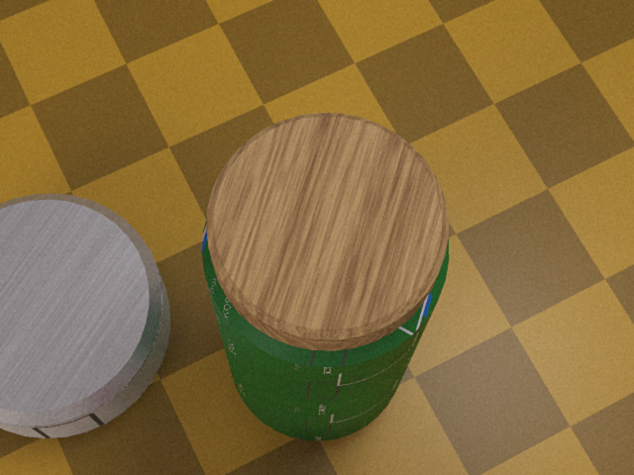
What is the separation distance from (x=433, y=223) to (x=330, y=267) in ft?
0.09

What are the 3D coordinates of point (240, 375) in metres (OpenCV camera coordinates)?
(-0.024, 0.044, 0.331)

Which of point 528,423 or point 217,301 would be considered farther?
point 528,423

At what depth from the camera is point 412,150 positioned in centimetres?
26.3

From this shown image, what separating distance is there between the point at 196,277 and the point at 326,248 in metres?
0.16

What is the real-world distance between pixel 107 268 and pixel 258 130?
3.70 inches

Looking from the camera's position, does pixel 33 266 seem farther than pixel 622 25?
No

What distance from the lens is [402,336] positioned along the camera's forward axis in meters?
0.27

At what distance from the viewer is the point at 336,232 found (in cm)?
25.5

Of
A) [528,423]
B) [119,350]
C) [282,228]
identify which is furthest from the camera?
[528,423]

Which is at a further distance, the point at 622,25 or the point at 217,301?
the point at 622,25

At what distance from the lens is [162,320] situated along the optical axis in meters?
0.37

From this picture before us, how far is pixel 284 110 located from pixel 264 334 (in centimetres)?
18.4

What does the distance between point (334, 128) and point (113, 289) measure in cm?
13.5

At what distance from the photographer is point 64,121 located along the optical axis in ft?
1.40

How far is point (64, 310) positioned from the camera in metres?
0.36

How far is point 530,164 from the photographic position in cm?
42.4

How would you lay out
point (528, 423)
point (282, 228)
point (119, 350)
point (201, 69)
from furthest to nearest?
point (201, 69) → point (528, 423) → point (119, 350) → point (282, 228)

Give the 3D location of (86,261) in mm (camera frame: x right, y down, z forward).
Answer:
(-81, 9, 370)

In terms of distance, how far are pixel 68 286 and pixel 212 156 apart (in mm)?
87

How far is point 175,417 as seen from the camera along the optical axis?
1.271ft

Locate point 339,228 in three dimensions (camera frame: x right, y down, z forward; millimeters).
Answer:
(5, -2, 255)

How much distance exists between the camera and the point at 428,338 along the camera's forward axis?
399 millimetres
